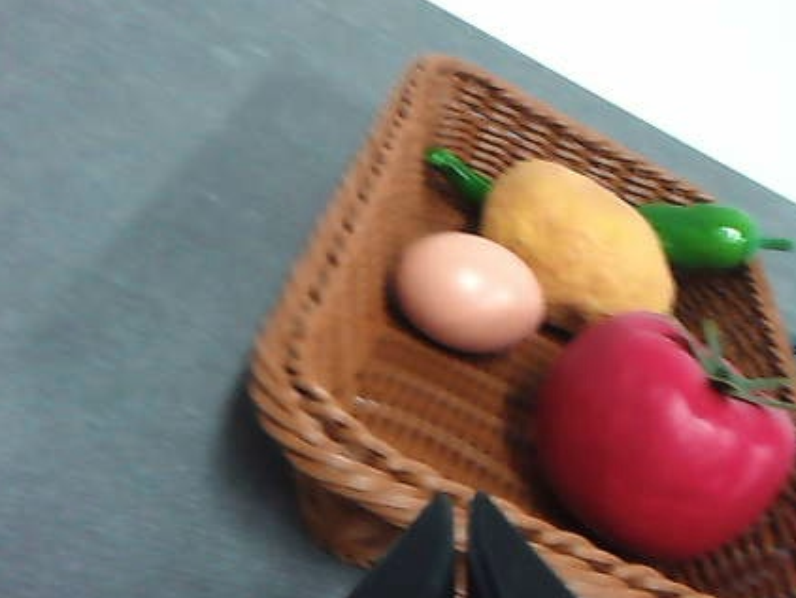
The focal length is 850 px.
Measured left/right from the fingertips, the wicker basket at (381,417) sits 2.8 cm left.
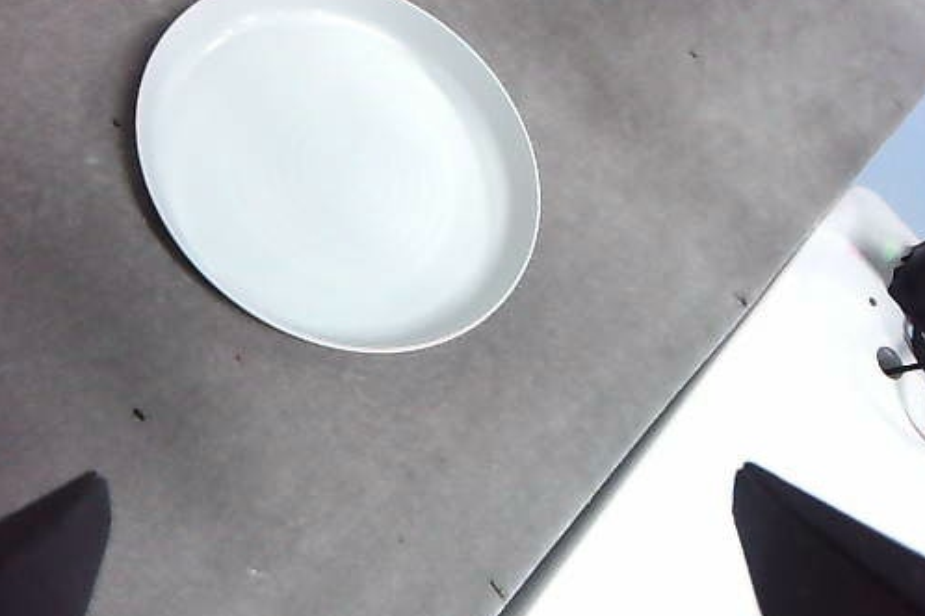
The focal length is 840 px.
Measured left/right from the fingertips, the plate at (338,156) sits 4.0 cm left.
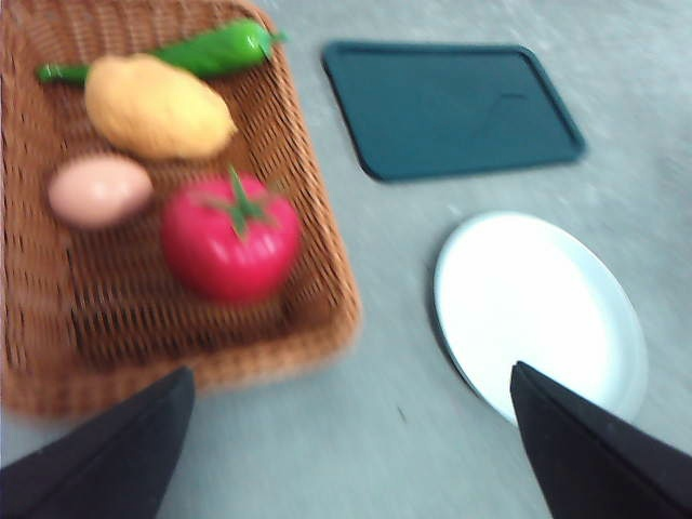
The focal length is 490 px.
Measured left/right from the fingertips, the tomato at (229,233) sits 7.2 cm left.
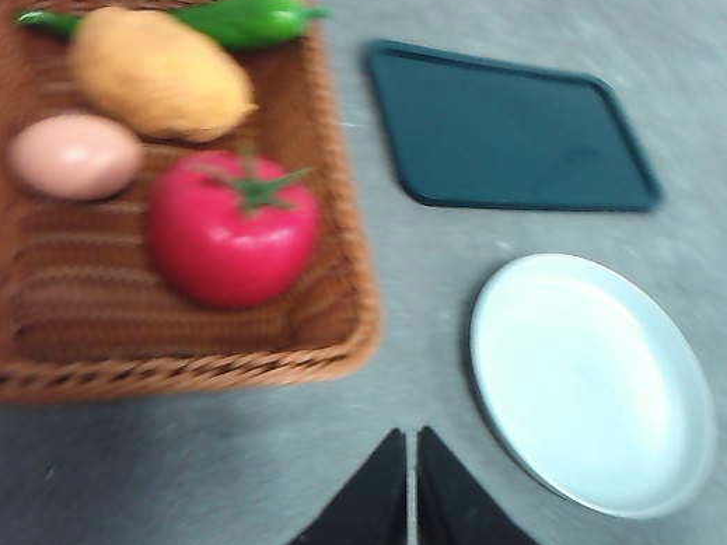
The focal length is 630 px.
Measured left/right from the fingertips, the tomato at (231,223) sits 8.5 cm left.
